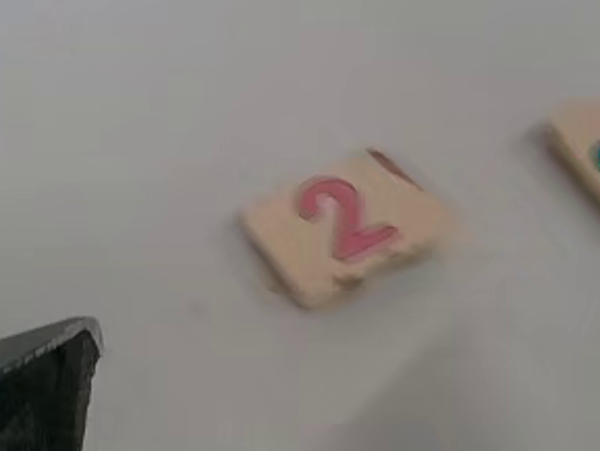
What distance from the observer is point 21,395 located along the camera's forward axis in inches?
2.99

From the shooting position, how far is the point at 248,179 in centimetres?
17.0

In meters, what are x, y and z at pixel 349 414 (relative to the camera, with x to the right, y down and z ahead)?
(0.008, 0.032, 0.135)

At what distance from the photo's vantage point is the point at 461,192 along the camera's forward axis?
17.0 cm

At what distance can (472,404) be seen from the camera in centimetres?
13.7

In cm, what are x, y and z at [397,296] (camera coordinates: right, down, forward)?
(1.8, 1.3, 15.3)

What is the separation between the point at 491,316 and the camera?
0.15 meters

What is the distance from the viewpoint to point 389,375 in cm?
14.1

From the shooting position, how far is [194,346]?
0.470ft

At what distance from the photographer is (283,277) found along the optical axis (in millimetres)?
153

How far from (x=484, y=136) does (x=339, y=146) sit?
0.03 meters

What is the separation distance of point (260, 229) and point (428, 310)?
0.118 ft

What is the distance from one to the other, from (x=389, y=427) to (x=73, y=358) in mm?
61

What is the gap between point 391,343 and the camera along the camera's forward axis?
14.5cm

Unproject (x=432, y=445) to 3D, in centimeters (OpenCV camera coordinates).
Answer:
(2.2, 3.6, 13.2)
